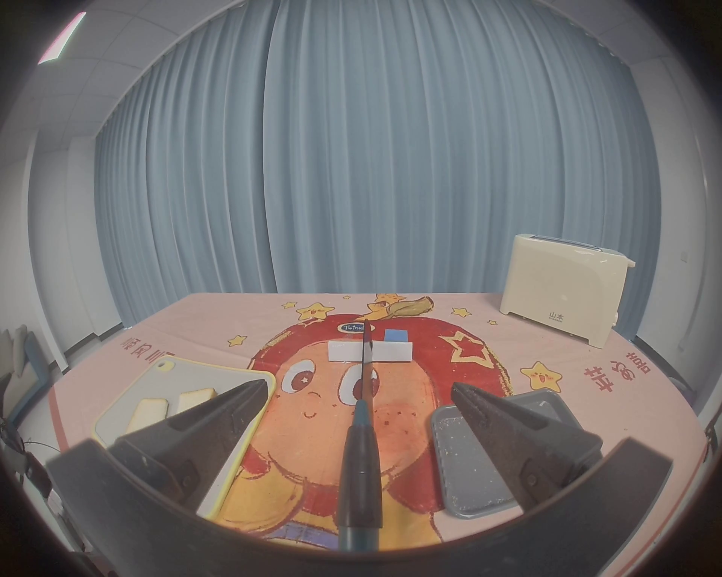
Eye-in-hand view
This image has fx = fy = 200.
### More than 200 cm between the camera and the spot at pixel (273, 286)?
no

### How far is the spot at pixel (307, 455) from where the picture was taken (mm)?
140 mm

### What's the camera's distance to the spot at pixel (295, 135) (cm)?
78.5 cm

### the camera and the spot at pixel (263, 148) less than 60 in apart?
yes

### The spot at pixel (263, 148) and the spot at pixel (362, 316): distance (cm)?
97.3 cm

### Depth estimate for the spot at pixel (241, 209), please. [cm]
92.2 cm

